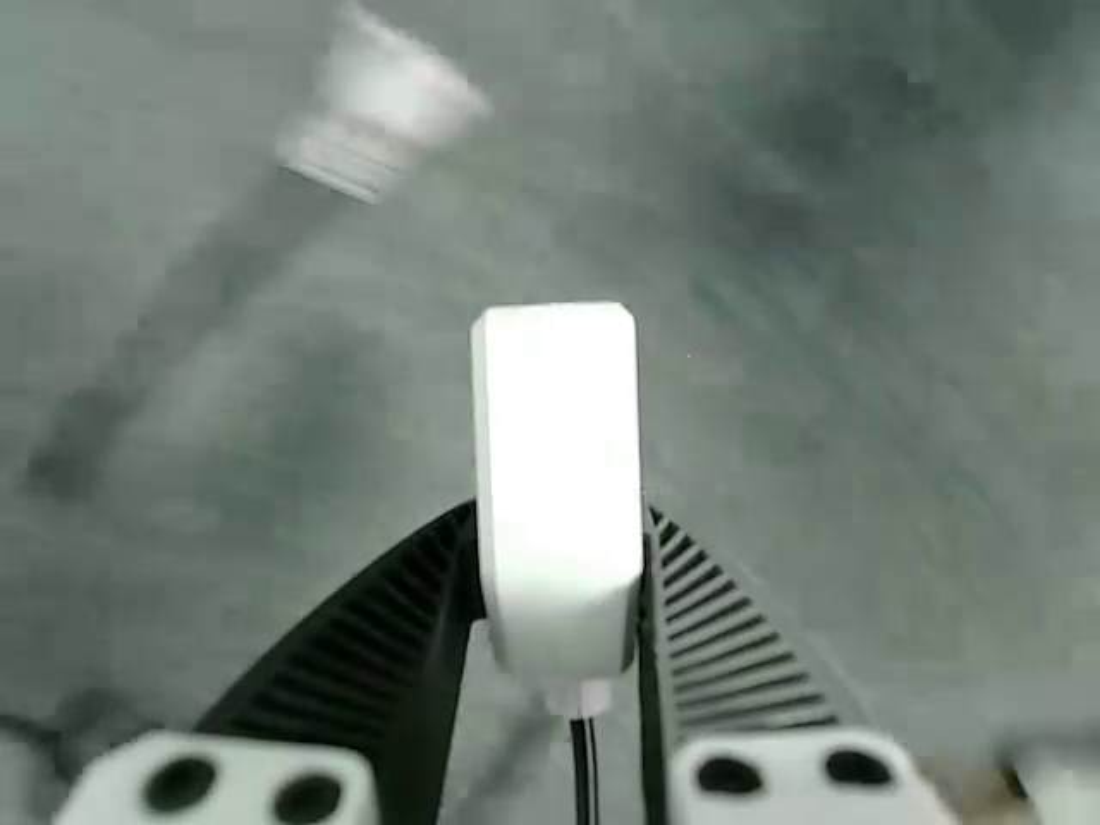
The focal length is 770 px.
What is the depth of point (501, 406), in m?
0.108
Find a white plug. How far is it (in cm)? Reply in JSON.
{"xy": [556, 365], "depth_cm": 10.8}
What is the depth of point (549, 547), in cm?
11.1
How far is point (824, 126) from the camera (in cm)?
17.9
